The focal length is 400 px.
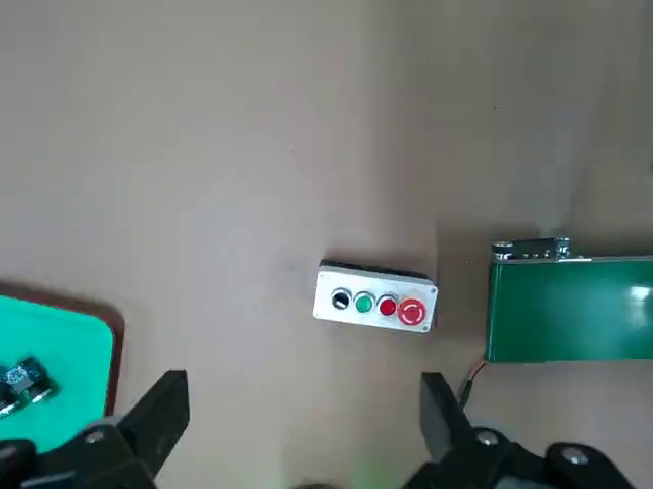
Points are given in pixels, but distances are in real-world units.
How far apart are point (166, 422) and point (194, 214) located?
20.30 inches

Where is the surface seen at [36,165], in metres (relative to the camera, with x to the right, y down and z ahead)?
(-0.438, -0.127, 0.588)

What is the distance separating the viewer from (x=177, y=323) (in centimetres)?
64.2

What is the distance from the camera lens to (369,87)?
56.3 cm

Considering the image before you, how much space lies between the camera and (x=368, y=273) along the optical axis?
22.59 inches

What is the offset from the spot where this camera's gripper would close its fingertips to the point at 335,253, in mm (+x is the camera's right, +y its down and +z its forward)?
(19, -46, 460)

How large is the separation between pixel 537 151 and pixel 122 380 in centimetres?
75.6

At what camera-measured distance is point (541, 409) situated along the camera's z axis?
67.2 centimetres

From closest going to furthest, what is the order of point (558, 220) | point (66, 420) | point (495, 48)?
point (495, 48)
point (558, 220)
point (66, 420)

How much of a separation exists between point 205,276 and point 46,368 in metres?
0.318

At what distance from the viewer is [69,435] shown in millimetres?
679

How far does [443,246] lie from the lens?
0.612 metres

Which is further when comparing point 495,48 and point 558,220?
point 558,220

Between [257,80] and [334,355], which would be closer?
[257,80]

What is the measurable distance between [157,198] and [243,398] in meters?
0.359

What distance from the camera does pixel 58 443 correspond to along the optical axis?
0.683m

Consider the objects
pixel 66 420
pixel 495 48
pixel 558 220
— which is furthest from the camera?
pixel 66 420

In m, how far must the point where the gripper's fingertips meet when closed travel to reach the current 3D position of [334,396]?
0.550

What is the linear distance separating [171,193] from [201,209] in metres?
0.050

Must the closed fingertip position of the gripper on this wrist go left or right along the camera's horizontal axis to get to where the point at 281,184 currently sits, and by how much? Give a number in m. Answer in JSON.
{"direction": "left", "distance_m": 0.062}

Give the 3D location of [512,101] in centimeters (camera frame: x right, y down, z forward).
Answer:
(26.6, -21.5, 56.6)

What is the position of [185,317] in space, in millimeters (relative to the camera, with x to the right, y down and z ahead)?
(-231, 109, 640)

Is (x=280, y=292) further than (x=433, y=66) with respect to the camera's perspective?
Yes

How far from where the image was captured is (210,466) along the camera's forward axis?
27.53 inches

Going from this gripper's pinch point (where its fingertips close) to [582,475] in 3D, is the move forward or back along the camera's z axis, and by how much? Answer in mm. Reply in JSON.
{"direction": "back", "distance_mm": 73}

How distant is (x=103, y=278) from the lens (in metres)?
0.626

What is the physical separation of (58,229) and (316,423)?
0.523 m
